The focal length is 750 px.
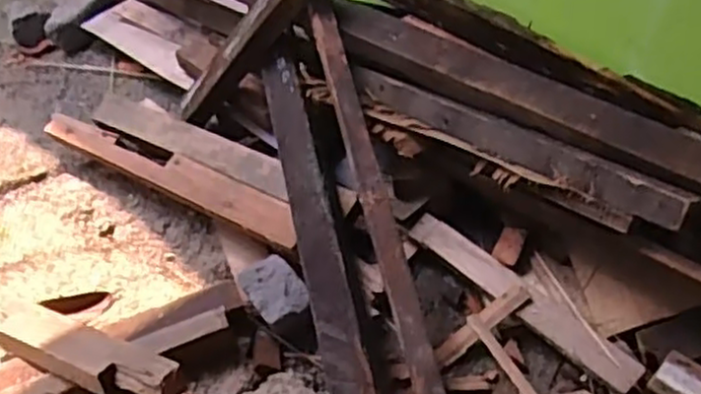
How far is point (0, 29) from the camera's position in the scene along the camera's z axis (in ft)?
5.67

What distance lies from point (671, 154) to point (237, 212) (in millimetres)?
601

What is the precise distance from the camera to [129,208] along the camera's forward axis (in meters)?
1.27

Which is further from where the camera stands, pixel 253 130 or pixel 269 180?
pixel 253 130

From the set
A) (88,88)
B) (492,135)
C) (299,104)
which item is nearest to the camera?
(492,135)

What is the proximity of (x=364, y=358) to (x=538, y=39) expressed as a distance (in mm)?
573

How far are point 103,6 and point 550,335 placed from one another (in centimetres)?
120.7

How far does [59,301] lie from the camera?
1.12 meters

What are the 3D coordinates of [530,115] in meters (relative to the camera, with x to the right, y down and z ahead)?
(0.239, -0.108, 0.980)

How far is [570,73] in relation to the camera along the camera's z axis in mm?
1109

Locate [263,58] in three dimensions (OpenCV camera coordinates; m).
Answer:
(-0.138, -0.221, 1.199)

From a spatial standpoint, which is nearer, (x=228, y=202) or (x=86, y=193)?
(x=228, y=202)

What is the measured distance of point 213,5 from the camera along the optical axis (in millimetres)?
1463

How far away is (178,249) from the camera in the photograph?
1.19 metres

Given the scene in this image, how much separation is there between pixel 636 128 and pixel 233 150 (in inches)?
24.11

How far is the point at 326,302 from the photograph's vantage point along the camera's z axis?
3.073 feet

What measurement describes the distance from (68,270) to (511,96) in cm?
72.3

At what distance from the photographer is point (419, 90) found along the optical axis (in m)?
1.07

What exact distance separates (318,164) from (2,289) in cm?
53.1

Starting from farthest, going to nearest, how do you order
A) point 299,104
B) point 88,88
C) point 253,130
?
point 88,88
point 253,130
point 299,104

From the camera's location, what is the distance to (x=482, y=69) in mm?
1031

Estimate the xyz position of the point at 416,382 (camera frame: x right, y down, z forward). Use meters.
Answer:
(0.079, 0.223, 0.888)

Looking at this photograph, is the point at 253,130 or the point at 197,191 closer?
the point at 197,191
